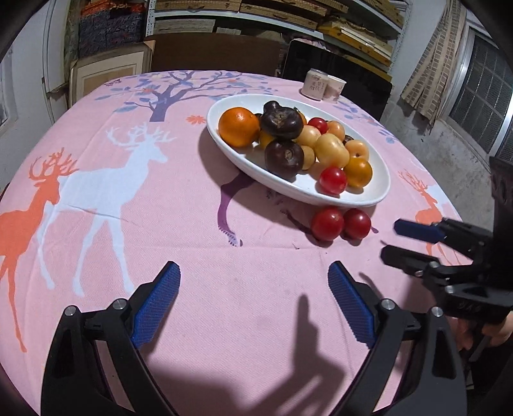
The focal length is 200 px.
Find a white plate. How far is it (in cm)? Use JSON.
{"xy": [376, 185], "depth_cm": 21.8}
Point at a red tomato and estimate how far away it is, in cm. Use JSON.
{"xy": [326, 226], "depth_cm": 15.6}
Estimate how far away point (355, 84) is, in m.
1.135
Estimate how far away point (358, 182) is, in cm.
20.5
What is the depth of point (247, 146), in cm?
22.5
